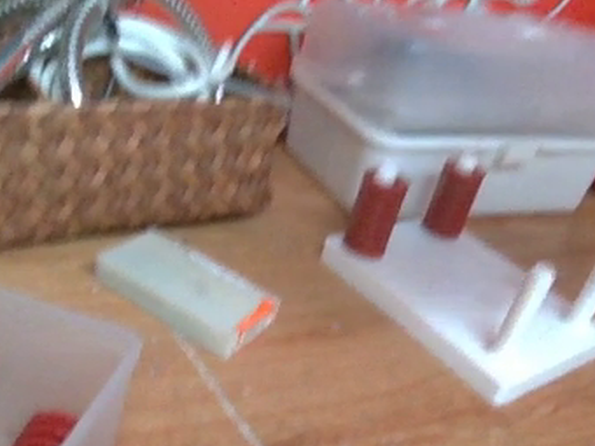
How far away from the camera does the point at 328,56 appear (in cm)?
54.6

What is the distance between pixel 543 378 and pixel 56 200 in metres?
0.296

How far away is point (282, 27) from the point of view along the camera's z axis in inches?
24.84

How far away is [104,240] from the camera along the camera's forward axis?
1.400ft

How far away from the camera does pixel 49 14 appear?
40.5 centimetres

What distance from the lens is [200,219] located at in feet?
1.562

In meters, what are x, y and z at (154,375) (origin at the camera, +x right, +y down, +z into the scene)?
(-0.071, 0.075, 0.331)

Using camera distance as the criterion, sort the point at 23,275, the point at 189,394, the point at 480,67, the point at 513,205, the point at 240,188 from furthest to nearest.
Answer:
1. the point at 513,205
2. the point at 480,67
3. the point at 240,188
4. the point at 23,275
5. the point at 189,394

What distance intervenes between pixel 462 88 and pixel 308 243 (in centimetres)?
15.8

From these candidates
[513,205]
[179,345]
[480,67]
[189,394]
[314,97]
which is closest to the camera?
[189,394]

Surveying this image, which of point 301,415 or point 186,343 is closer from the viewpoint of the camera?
point 301,415

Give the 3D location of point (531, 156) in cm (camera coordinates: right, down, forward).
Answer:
(18.6, -5.2, 55.8)

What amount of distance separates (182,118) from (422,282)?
0.590ft

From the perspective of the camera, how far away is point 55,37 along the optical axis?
407mm

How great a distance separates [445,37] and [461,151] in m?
0.082

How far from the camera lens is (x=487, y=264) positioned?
1.574 feet

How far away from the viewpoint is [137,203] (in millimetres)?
418

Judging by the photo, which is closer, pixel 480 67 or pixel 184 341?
pixel 184 341

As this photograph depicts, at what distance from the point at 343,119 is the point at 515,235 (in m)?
0.176

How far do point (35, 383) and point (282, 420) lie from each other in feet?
0.391

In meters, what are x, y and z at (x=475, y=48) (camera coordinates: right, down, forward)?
(0.124, -0.121, 0.498)

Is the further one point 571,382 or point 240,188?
point 240,188

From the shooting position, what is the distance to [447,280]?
0.447 metres
